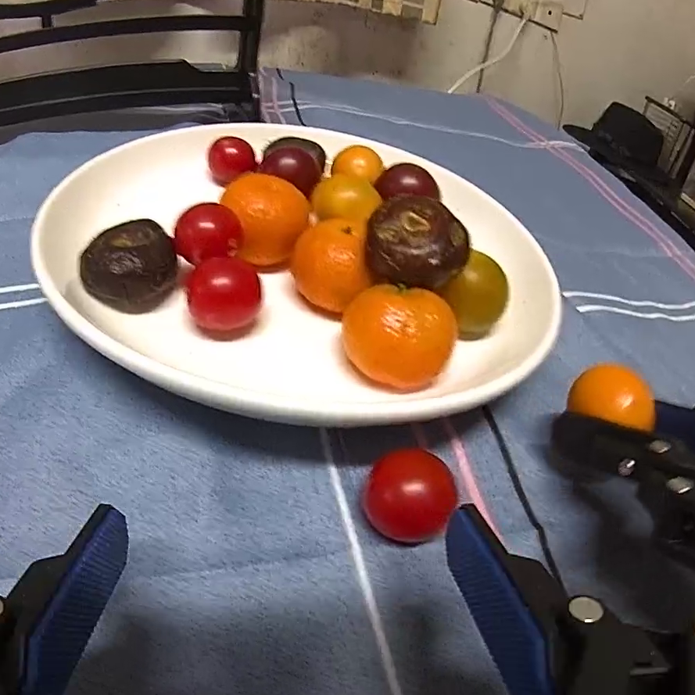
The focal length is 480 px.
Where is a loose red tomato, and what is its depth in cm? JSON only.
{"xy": [406, 495], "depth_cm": 13.7}
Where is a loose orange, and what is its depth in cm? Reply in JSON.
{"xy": [609, 395], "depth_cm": 14.6}
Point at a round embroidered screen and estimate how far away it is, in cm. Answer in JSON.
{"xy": [59, 85], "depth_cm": 31.3}
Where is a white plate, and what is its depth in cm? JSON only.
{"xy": [137, 359], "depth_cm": 13.8}
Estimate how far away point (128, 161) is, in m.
0.26
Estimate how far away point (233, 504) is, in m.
0.15
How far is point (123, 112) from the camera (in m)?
0.39
